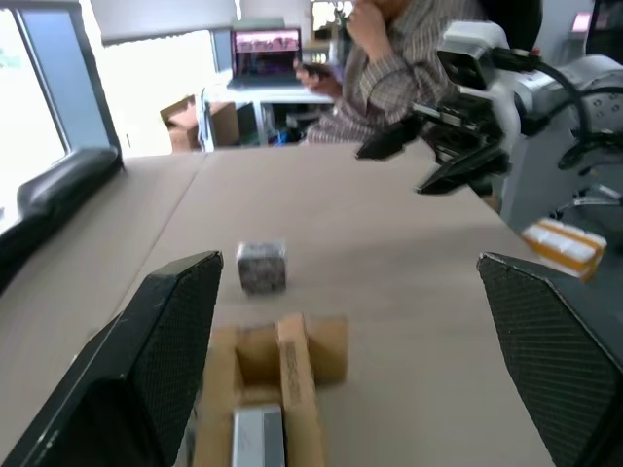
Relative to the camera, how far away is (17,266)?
14.39 inches

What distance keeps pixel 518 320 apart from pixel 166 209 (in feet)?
1.501

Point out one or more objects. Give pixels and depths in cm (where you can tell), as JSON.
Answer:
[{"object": "laptop", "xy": [265, 53]}, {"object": "person", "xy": [409, 68], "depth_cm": 86.3}]

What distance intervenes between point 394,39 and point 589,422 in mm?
992

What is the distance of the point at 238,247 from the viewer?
39.6 cm

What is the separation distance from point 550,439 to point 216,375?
0.566 ft

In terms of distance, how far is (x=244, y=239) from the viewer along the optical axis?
0.407 m

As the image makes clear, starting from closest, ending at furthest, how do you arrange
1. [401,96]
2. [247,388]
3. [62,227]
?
[247,388]
[62,227]
[401,96]

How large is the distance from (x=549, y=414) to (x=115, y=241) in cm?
43.3

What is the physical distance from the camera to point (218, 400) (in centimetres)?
19.5

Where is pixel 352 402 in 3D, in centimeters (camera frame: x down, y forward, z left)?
(10.3, 23.5, -2.5)

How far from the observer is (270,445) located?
16.6 centimetres

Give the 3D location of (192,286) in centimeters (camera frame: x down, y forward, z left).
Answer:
(1.1, 8.0, 2.5)

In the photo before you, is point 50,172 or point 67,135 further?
point 67,135

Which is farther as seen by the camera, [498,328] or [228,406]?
[228,406]

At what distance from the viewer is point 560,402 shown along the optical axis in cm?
7.0

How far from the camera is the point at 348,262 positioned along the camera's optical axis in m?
0.363

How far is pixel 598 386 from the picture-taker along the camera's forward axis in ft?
0.201
